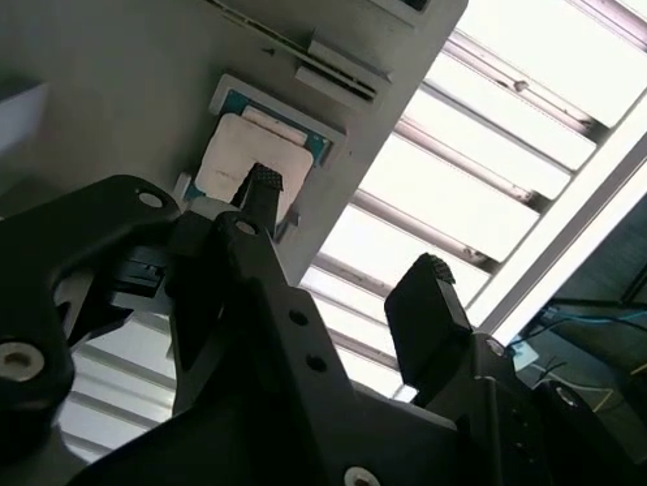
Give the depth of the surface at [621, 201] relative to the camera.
25.3 cm
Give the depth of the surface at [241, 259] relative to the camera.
10.3 cm
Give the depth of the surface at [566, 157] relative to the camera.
24.6 cm
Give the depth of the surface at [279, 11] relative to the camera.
20.9 cm
